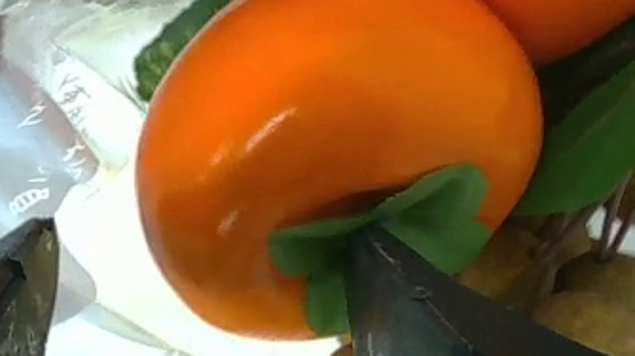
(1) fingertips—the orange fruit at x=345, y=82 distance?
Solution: 4.3 cm
